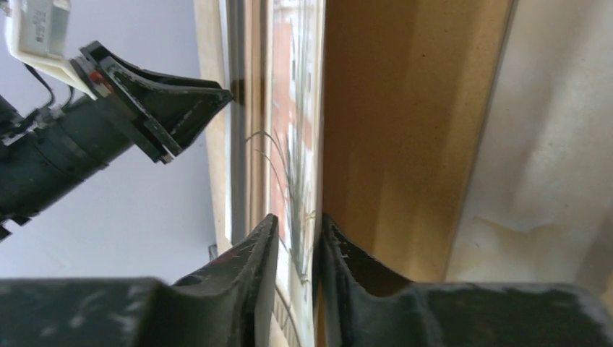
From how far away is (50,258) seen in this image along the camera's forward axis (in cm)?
50.0

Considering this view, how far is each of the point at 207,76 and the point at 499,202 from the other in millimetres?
408

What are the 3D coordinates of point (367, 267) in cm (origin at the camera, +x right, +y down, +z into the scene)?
(1.6, 2.4, 8.4)

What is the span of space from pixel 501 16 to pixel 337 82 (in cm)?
8.9

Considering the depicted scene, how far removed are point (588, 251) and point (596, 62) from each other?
0.051 meters

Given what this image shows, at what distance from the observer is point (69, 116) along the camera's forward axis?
255 millimetres

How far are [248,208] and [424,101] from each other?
0.871 feet

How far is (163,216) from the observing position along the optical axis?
0.567m

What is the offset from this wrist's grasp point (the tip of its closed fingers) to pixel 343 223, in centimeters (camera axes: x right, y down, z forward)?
(2.7, 0.9, 4.2)

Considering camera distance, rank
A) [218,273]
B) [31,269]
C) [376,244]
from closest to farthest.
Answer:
1. [218,273]
2. [376,244]
3. [31,269]

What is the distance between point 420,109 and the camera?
0.421 feet

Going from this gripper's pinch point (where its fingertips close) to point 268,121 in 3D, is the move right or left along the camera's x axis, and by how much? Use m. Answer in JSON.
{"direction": "left", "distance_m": 0.028}

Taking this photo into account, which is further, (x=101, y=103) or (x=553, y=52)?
(x=101, y=103)

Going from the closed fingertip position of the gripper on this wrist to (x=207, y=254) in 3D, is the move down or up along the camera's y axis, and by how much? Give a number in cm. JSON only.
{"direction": "down", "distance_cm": 14.2}

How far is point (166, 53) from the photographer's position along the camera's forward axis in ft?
1.575

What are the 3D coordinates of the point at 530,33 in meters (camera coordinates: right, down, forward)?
(0.065, -0.041, 0.090)

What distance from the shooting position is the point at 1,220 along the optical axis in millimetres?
251

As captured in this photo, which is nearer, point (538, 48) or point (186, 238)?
point (538, 48)

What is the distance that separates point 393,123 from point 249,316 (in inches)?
4.29

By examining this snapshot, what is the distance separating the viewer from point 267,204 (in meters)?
0.298

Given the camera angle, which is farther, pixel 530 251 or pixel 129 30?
pixel 129 30

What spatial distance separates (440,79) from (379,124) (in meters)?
0.038

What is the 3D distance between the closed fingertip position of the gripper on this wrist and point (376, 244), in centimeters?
4.8

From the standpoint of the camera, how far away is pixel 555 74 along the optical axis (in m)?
0.086

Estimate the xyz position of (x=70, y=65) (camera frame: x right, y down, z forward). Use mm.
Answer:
(-182, -85, 238)

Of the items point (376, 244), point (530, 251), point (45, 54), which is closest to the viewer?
point (530, 251)

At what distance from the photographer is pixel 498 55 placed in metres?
0.098
